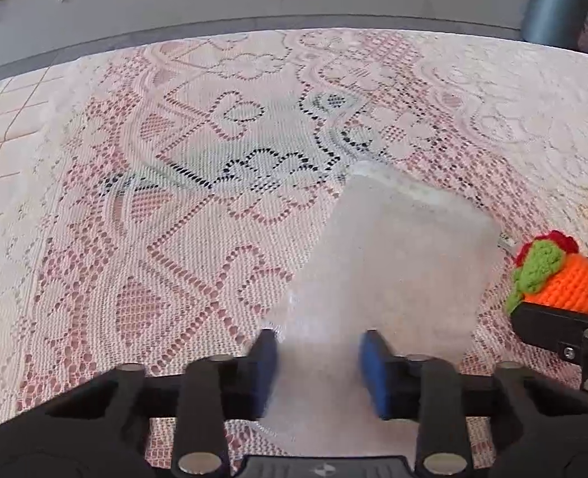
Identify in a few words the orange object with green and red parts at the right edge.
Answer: a knitted or crocheted item
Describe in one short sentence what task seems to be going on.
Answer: The robot seems to be reaching toward a whitish pouch on a lace-covered surface, perhaps to pick it up or put something in it.
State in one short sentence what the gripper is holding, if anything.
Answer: The gripper doesn't appear to be holding anything; its fingers are open over a whitish translucent pouch.
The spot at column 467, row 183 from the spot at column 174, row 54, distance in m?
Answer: It's about 0.265 metres.
